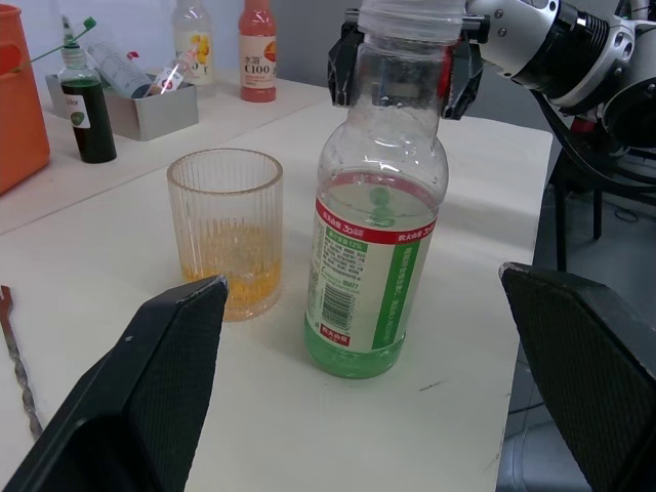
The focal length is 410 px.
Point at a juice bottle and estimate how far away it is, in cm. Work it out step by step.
Location: (258, 26)
Edge pixels: (239, 51), (276, 51)
Size in the image = 276 - 239 = 37 px
Real size: about 6.1 cm
Distance from the camera = focal length * real size / size in the image = 410 * 6.1 / 37 = 67.6 cm
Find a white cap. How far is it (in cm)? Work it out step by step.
Location: (434, 21)
Edge pixels: (359, 22), (461, 22)
Size in the image = 461 - 359 = 102 px
Real size: about 4.1 cm
Distance from the camera = focal length * real size / size in the image = 410 * 4.1 / 102 = 16.5 cm
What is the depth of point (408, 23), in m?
0.155
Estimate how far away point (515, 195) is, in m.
0.460
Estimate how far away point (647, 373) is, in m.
0.057
